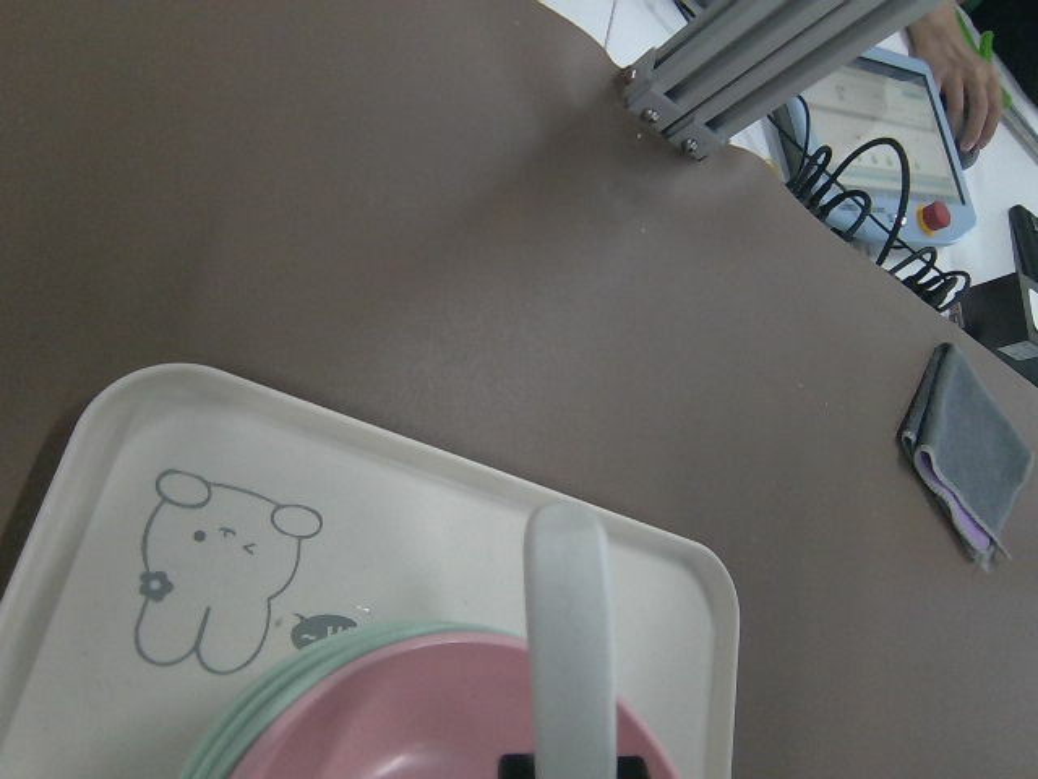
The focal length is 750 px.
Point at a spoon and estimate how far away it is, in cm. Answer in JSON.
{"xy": [568, 635], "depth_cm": 13.6}
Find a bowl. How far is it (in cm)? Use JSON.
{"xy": [440, 721], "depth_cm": 24.5}
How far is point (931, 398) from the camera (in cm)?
54.8
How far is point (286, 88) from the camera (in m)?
0.325
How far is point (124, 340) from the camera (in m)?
0.266
